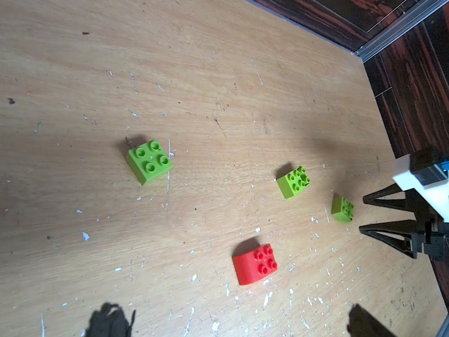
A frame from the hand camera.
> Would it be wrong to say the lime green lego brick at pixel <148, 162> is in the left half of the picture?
no
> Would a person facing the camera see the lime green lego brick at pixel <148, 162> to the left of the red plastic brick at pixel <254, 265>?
no
